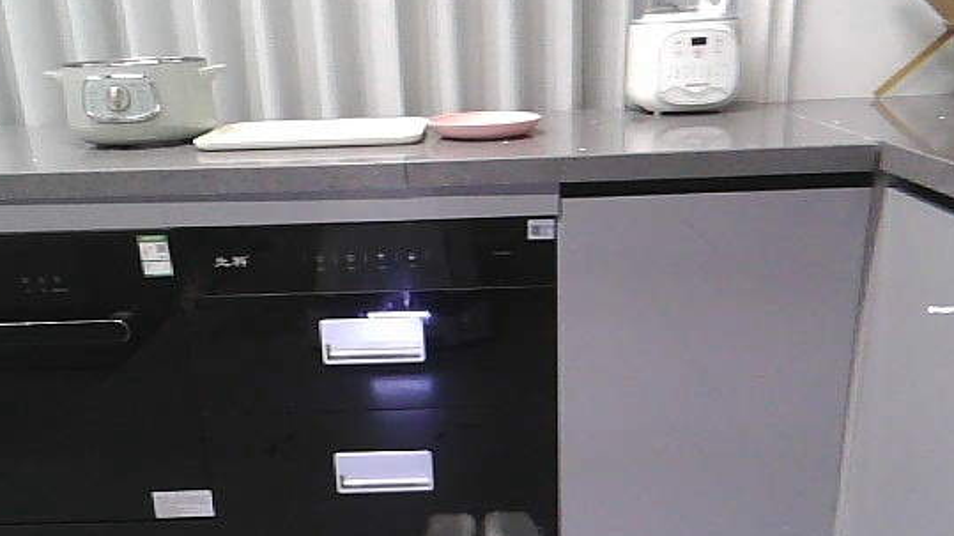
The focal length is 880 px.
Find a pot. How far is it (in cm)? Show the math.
Pixel: (133, 99)
Edge pixels: (134, 57), (134, 144)
Apparent span = 144 − 57 = 87 px
Real span ≈ 13.9 cm
Depth = focal length × real span ÷ apparent span = 880 × 13.9 ÷ 87 = 140.6 cm
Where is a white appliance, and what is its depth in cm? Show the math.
Pixel: (684, 50)
Edge pixels: (629, 38), (737, 38)
Apparent span = 737 − 629 = 108 px
Real span ≈ 19.3 cm
Depth = focal length × real span ÷ apparent span = 880 × 19.3 ÷ 108 = 157.3 cm
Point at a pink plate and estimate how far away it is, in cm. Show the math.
Pixel: (523, 122)
Edge pixels: (429, 125), (533, 125)
Apparent span = 533 − 429 = 104 px
Real span ≈ 18.4 cm
Depth = focal length × real span ÷ apparent span = 880 × 18.4 ÷ 104 = 155.7 cm
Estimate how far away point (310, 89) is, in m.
1.832
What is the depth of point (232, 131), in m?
1.547
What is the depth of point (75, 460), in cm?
146.0
